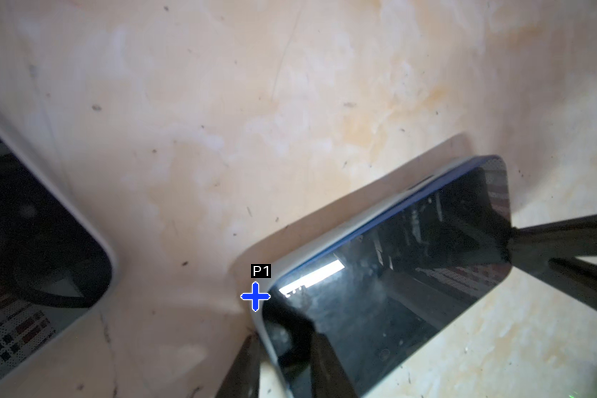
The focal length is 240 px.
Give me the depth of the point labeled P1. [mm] 90 mm
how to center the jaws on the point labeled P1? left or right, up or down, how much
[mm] 10 mm left; 21 mm up
